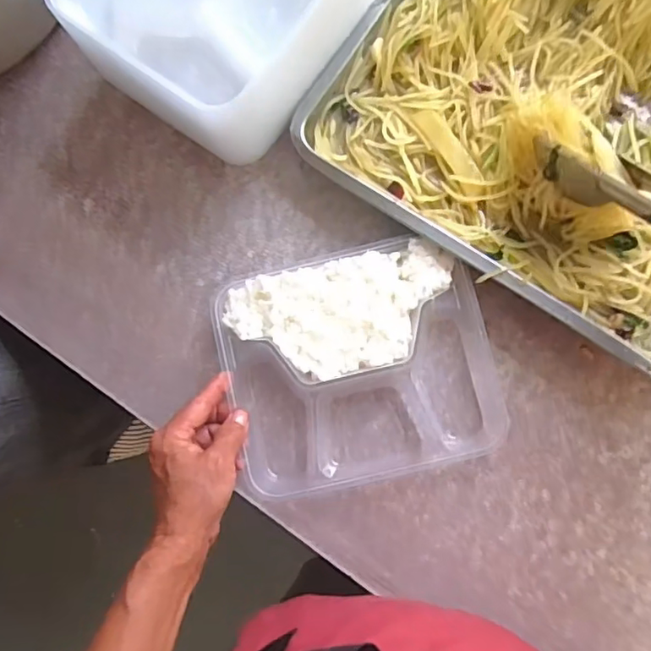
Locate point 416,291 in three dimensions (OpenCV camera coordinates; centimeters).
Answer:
(7.3, -2.7, 45.5)

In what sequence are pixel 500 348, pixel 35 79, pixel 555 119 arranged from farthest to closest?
pixel 35 79
pixel 500 348
pixel 555 119

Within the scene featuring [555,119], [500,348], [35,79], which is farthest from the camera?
[35,79]

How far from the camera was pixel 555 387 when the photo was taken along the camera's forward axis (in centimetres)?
46.7

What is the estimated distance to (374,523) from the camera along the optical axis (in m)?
0.463

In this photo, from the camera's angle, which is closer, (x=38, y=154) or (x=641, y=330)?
(x=641, y=330)

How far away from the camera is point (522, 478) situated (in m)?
0.461

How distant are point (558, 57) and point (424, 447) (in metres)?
0.353

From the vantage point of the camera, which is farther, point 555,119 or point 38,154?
point 38,154

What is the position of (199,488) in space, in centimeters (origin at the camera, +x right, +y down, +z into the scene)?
(-8.7, 11.2, 39.2)

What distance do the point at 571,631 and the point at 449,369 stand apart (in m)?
0.222

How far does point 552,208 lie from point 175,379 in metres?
0.350

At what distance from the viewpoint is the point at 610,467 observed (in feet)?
1.499

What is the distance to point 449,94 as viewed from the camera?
492 millimetres

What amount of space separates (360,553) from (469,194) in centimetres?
31.0

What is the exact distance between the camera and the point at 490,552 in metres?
0.454

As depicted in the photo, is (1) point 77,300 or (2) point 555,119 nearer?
(2) point 555,119

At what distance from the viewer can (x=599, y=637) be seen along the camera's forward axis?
17.31 inches

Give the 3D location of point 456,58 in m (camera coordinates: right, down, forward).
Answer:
(0.114, -0.232, 0.495)

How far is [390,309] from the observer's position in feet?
1.503

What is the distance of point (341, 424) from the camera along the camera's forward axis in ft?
1.569

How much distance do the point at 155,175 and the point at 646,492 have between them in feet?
1.612

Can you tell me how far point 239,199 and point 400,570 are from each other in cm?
34.2
